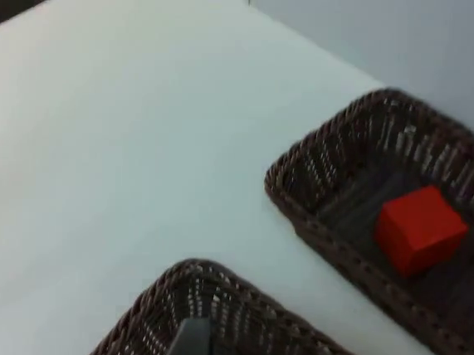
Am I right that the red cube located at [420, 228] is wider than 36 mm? Yep
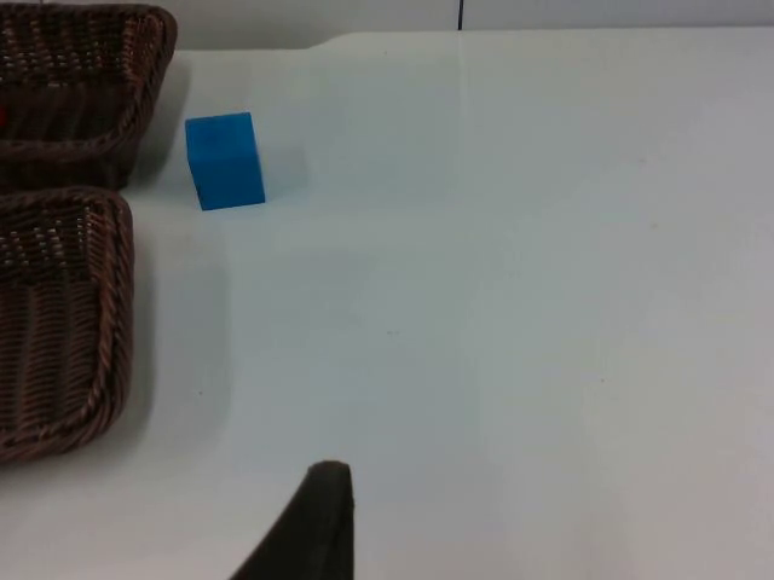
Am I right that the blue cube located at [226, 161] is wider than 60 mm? Nope
